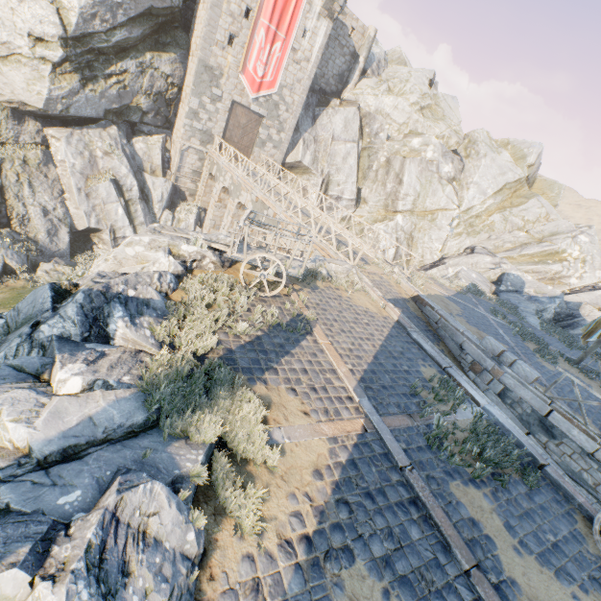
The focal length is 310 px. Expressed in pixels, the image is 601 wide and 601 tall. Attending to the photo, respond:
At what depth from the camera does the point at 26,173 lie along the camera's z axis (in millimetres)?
18253

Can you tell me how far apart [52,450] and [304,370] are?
4.16m

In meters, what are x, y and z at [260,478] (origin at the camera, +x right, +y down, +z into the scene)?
(-0.53, 2.36, 4.05)

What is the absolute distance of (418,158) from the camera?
1175 inches

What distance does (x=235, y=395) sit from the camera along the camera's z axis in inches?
190

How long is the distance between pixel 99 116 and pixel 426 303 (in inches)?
911

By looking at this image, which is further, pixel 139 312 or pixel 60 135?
pixel 60 135

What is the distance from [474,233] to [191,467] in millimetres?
32111

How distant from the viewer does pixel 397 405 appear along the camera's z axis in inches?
262

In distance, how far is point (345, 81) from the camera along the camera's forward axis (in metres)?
30.3

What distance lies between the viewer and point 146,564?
2564 millimetres

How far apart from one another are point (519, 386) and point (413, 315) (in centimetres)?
447

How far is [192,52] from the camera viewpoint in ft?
71.2

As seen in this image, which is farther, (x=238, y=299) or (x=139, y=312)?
(x=238, y=299)

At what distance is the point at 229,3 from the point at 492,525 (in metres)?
28.6

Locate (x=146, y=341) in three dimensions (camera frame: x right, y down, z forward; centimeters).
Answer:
(-252, 67, 501)

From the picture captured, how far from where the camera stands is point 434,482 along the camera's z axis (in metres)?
5.25

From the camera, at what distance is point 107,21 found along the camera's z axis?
17.6 meters

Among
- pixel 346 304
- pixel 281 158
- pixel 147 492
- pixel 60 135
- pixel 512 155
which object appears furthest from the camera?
pixel 512 155

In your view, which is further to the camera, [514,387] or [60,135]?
[60,135]

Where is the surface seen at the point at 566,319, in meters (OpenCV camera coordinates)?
(19.99, 1.42, 23.16)

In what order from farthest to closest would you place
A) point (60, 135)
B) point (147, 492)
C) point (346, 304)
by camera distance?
point (60, 135)
point (346, 304)
point (147, 492)

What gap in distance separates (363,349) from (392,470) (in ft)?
11.0
